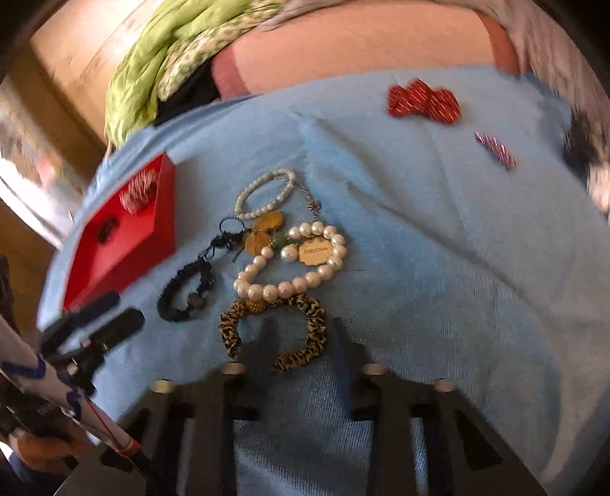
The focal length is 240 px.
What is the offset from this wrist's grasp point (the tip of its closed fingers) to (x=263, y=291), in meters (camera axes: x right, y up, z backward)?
(-0.024, 0.019, -0.010)

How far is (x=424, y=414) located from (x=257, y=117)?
427 mm

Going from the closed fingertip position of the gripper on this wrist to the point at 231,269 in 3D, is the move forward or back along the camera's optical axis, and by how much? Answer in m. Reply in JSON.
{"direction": "forward", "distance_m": 0.047}

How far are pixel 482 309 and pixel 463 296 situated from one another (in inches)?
0.56

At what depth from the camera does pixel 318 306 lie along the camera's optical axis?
13.3 centimetres

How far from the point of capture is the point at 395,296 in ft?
0.412

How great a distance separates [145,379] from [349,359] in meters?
0.171

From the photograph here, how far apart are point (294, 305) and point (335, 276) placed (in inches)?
1.23

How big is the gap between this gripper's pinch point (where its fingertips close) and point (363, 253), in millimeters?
60

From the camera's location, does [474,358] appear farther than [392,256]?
No

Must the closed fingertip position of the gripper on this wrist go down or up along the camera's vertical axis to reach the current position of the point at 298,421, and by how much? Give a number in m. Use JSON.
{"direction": "down", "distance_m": 0.047}

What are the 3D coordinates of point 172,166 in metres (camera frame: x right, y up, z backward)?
(-0.217, 0.163, -0.329)

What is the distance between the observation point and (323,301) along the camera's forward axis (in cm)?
14.0

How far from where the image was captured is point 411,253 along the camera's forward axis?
0.135 metres

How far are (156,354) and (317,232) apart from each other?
0.162 m

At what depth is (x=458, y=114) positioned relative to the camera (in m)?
0.171

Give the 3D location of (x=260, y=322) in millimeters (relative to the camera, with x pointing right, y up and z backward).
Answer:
(-26, -37, -144)

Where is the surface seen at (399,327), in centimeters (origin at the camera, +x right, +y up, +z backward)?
(5.3, -3.5, -11.6)

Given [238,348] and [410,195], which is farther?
[410,195]

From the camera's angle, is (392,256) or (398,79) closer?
(392,256)

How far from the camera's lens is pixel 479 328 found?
0.315ft

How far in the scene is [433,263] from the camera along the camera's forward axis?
126 mm

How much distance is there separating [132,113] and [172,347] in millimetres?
738

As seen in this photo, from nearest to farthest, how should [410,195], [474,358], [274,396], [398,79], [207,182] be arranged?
[474,358] < [274,396] < [410,195] < [207,182] < [398,79]

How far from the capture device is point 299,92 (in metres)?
0.357

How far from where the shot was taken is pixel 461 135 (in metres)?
0.177

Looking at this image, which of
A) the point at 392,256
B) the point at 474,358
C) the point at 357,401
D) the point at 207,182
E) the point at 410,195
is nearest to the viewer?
the point at 357,401
